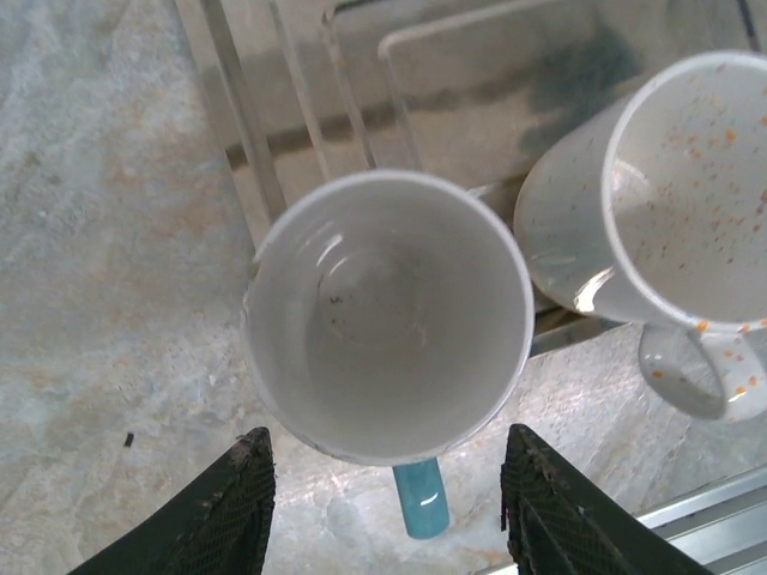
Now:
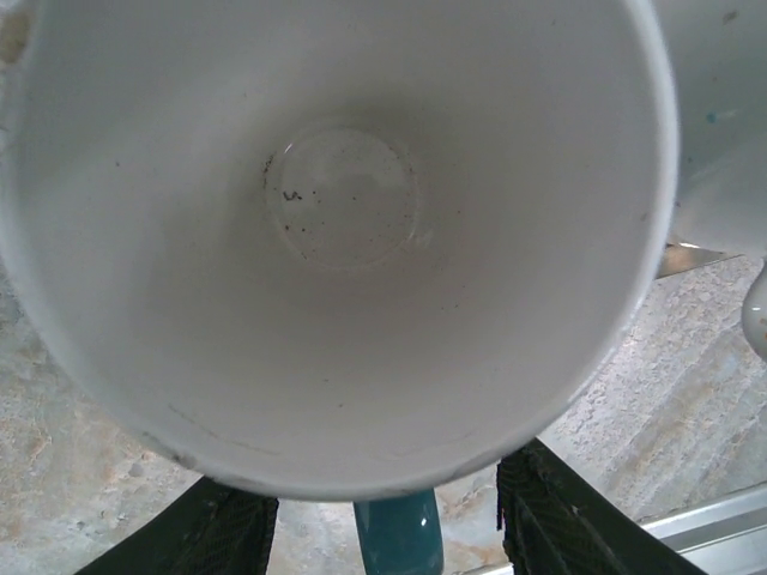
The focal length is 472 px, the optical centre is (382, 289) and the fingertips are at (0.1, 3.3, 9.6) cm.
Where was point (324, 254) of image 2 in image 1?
[358, 337]
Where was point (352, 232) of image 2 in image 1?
[376, 321]
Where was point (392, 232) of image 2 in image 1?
[403, 319]
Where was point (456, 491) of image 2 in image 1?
[463, 505]
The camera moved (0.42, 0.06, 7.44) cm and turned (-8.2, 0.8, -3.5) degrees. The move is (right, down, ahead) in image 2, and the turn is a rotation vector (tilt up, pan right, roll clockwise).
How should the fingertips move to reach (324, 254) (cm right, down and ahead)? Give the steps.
In image 1: (358, 337)
Lens distortion: small
Without the rotation = (358, 337) rotated by (8.2, -0.8, 3.5) degrees = (351, 268)
Parallax in x = 351 − 324 = 27 px
Pixels from centre = 351 − 382 = -31 px
Depth = (focal length × move right − pixels from centre × move ahead) / parallax = (472 × 0.42 − (-31) × 7.44) / 27 = (198.24 − (-230.64)) / 27 = 428.88 / 27 = 15.9 cm
Right of the camera = (x − centre x) × depth / focal length = (324 − 382) × 15.9 / 472 = -2.0 cm
Down from the camera = (y − centre y) × depth / focal length = (254 − 289) × 15.9 / 472 = -1.2 cm
From the fingertips = (right, down, depth) − fingertips = (-2.0, -1.2, 15.9) − (0.1, 3.3, 9.6) = (-2.1, -4.5, 6.3) cm
Between the fingers? no
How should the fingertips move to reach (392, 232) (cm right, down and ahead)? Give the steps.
In image 1: (403, 319)
Lens distortion: small
Without the rotation = (403, 319) rotated by (8.2, -0.8, 3.5) degrees = (397, 252)
Parallax in y = 252 − 232 = 20 px
Pixels from centre = 252 − 289 = -37 px
Depth = (focal length × move down − pixels from centre × move ahead) / parallax = (472 × 0.06 − (-37) × 7.44) / 20 = (28.32 − (-275.28)) / 20 = 303.6 / 20 = 15.2 cm
Right of the camera = (x − centre x) × depth / focal length = (392 − 382) × 15.2 / 472 = 0.3 cm
Down from the camera = (y − centre y) × depth / focal length = (232 − 289) × 15.2 / 472 = -1.8 cm
From the fingertips = (right, down, depth) − fingertips = (0.3, -1.8, 15.2) − (0.1, 3.3, 9.6) = (0.2, -5.1, 5.6) cm
Between the fingers? no
